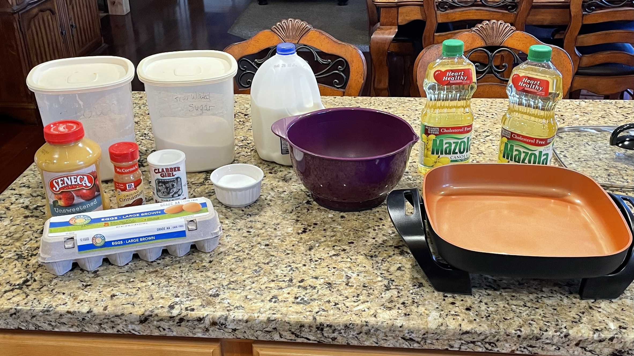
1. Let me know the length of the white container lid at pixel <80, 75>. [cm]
20.4 cm
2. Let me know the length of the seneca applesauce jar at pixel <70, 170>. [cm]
17.2 cm
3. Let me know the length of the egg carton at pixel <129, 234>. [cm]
30.2 cm
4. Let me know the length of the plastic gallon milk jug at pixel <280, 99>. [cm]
23.7 cm
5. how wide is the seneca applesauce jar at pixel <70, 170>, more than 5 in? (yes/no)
No
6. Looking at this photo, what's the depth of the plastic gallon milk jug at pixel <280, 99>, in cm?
168.3 cm
